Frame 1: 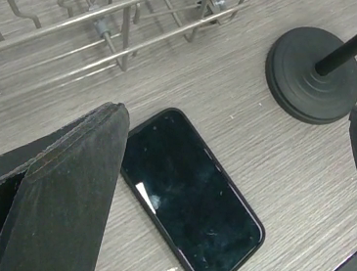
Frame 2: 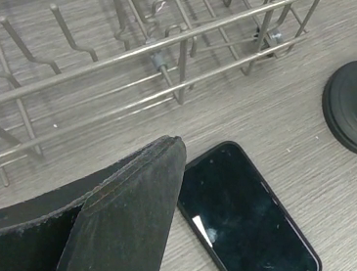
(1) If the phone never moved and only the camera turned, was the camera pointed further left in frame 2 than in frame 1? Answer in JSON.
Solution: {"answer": "yes"}
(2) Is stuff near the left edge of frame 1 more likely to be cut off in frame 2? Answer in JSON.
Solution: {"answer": "no"}
